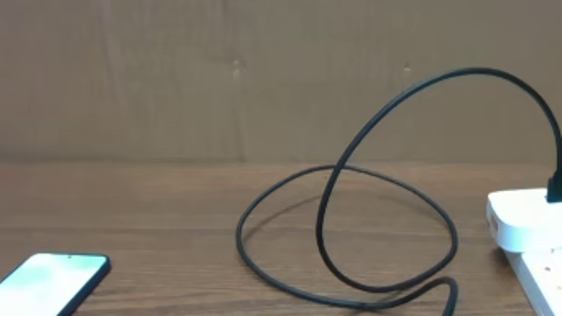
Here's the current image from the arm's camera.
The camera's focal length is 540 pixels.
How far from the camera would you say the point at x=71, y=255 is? 47.1 centimeters
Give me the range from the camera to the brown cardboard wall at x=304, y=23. 57.5 centimeters
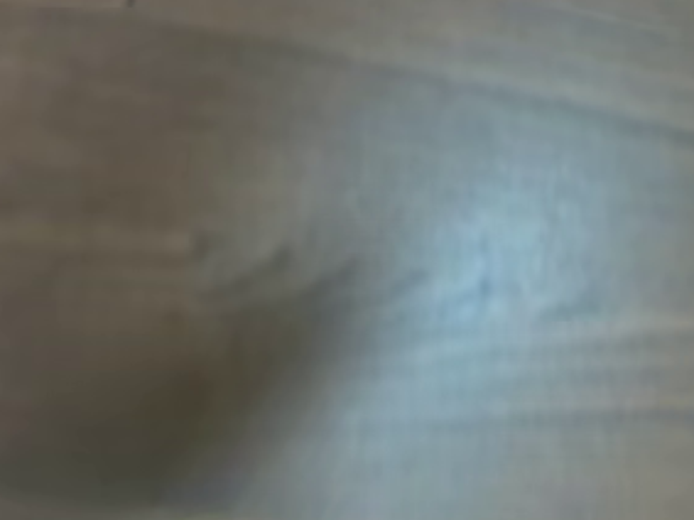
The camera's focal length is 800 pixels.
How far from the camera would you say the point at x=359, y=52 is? 36.3 centimeters
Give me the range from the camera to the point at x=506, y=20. 36.6 centimeters
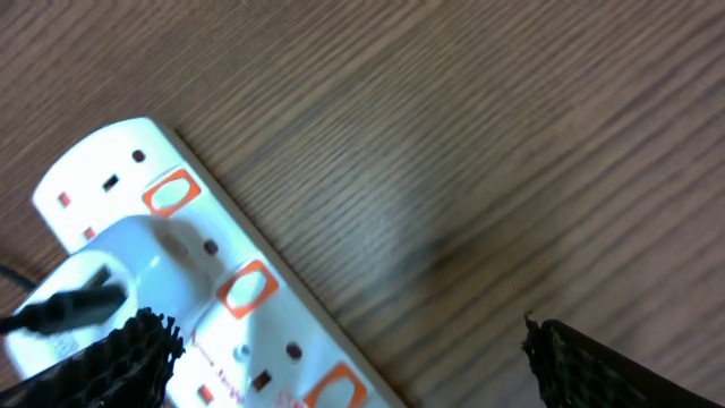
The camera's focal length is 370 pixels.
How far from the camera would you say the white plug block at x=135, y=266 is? 12.4 centimeters
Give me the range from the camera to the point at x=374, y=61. 17.9 centimeters
